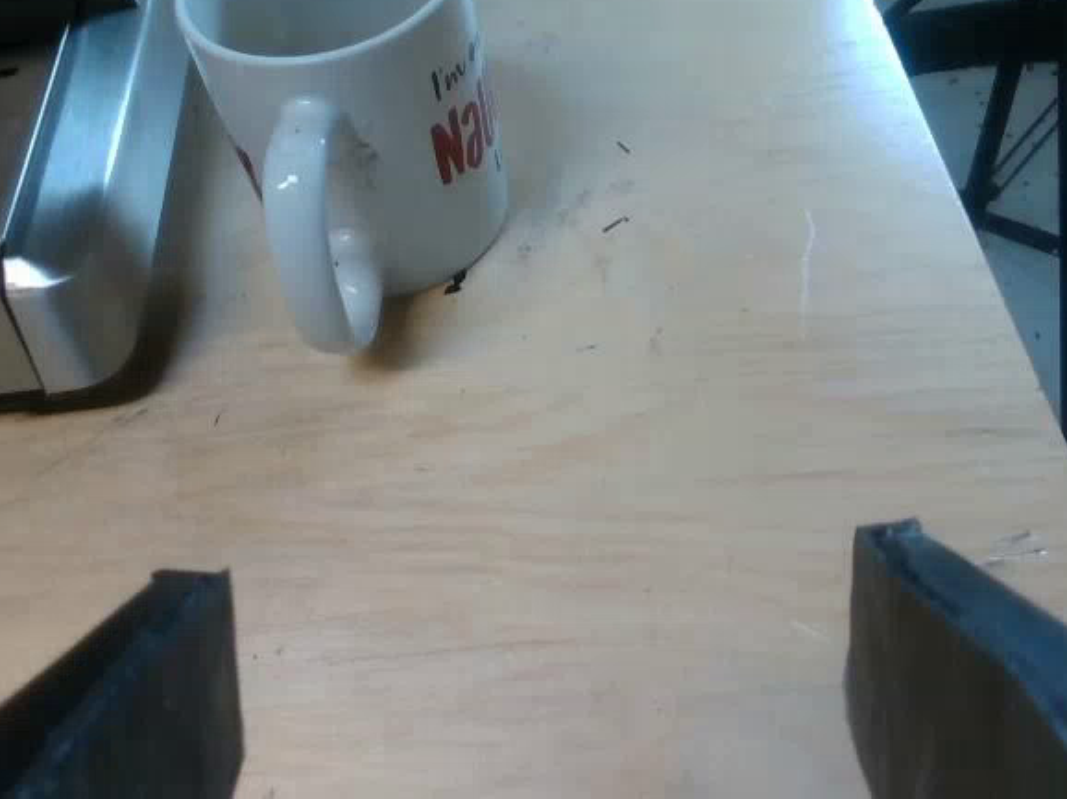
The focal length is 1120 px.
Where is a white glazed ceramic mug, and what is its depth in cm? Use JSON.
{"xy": [327, 24], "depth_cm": 36.7}
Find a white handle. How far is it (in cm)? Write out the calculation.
Pixel: (331, 283)
Opposite edges: (294, 99), (342, 353)
Size in the image = √((342 - 294)² + (353 - 99)²) = 258 px
Real size ≈ 7.1 cm
Distance = focal length × real size / size in the image = 1120 × 7.1 / 258 = 30.8 cm
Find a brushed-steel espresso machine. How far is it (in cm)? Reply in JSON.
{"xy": [48, 56], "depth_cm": 37.7}
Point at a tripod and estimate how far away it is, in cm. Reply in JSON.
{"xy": [979, 190], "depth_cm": 135.4}
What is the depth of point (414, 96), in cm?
31.2
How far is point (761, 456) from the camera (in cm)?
31.9
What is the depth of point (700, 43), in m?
0.430
